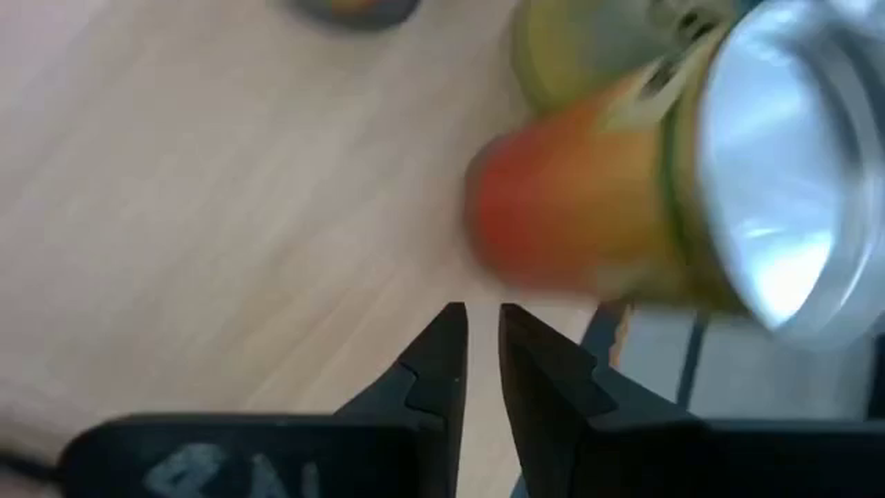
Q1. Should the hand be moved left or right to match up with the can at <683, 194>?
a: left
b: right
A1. b

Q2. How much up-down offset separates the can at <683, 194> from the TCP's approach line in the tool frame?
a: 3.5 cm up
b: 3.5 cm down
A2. a

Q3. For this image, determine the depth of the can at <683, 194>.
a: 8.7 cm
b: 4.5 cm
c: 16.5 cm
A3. a

